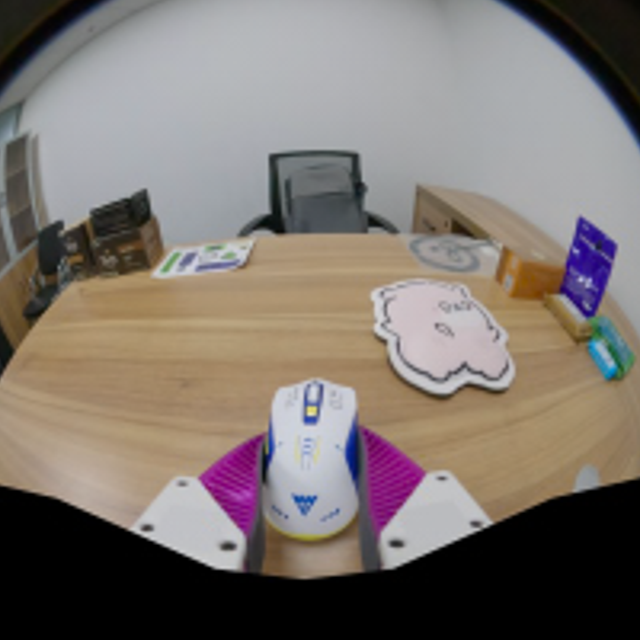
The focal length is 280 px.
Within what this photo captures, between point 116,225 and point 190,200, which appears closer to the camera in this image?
point 116,225

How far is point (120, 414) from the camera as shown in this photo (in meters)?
0.239

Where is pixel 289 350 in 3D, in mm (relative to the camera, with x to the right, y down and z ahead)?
(-35, 36, 327)

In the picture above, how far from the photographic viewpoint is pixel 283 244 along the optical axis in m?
0.576

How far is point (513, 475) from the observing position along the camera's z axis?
0.600ft

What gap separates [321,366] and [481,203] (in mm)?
1215

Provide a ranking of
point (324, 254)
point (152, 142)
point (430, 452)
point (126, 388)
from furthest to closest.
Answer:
point (152, 142) > point (324, 254) > point (126, 388) > point (430, 452)

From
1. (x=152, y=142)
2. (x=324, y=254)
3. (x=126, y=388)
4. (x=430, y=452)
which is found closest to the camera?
(x=430, y=452)

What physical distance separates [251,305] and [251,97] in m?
1.510

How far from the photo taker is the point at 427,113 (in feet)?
4.088

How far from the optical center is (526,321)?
0.367m

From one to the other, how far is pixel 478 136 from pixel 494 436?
191.4 centimetres

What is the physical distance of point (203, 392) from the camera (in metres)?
0.274

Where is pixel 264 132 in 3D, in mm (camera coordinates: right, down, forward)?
(-307, -1090, 1335)

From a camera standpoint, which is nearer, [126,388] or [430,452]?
[430,452]

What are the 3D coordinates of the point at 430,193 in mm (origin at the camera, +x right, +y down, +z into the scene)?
(503, -568, 1101)

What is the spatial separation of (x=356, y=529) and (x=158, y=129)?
2000 mm

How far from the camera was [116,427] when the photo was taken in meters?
0.225

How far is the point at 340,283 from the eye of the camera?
1.460ft

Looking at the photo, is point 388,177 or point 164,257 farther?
point 388,177

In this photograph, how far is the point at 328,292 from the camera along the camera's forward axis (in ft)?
1.389

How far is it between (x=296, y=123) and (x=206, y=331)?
4.893ft

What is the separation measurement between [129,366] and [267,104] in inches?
62.79
